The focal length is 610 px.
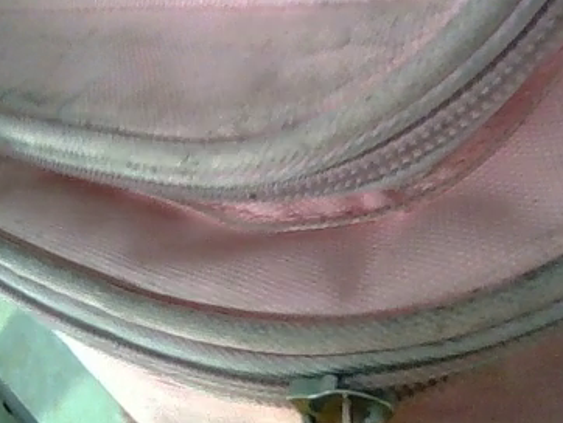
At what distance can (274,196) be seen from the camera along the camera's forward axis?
0.309 feet

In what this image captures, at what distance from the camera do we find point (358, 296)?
0.086 meters

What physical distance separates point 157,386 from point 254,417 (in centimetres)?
2.1

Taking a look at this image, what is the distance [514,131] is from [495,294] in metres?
0.025

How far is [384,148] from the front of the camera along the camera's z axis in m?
0.086

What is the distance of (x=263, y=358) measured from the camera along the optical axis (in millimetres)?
88

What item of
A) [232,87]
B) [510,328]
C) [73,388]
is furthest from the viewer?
[73,388]

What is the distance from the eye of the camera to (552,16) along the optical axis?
82mm

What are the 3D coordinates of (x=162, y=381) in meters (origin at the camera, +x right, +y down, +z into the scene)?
(-0.021, 0.030, 0.107)

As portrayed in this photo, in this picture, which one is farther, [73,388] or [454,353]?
[73,388]

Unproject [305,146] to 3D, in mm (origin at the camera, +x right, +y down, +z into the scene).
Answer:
(4, -9, 89)

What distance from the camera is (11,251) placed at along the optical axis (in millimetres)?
124

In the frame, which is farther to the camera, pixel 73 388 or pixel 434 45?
pixel 73 388

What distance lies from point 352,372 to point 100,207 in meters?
0.061

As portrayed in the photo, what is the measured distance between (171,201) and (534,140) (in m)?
0.061

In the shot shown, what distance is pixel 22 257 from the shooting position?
12.1 centimetres

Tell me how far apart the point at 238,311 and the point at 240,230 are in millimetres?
15

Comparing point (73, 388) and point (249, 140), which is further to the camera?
point (73, 388)

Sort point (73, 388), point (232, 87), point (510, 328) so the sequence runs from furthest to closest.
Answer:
1. point (73, 388)
2. point (232, 87)
3. point (510, 328)

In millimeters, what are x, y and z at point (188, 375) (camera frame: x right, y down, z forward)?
(-14, 26, 97)

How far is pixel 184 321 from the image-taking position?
94mm

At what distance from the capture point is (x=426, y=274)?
0.084 metres
